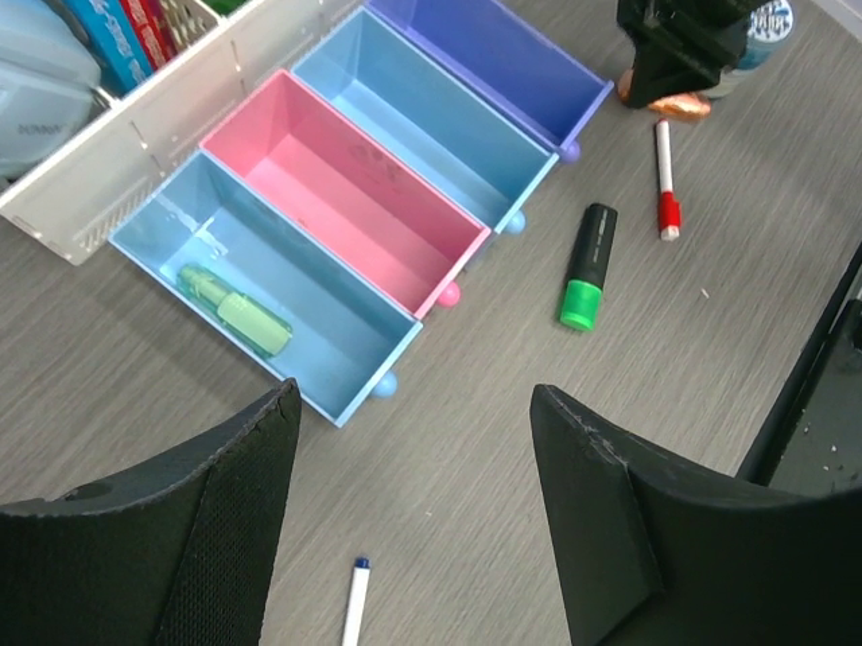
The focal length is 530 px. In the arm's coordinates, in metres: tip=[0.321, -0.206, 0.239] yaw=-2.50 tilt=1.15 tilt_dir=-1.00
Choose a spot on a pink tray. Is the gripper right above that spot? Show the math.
Pink tray: pixel (294, 151)
Spot straight below the gripper: (375, 436)
Gap right in the picture ≈ -0.066 m
Gap up in the picture ≈ 0.206 m
Picture right, in the arm's axes = (cos(yaw), sin(yaw)) = (cos(-2.50), sin(-2.50)) = (-0.801, -0.598)
Picture up, in the arm's axes = (-sin(yaw), cos(yaw)) = (0.598, -0.801)
Move = gap right × picture right + gap up × picture up = -0.066 × (-0.801, -0.598) + 0.206 × (0.598, -0.801) = (0.176, -0.126) m
Goal = tip + move = (0.321, -0.206) + (0.176, -0.126) = (0.497, -0.332) m
Distance to move = √(0.176² + (-0.126)²) = 0.216 m
Lined up (within 0.02 m)? 0.216 ≥ 0.02, so no
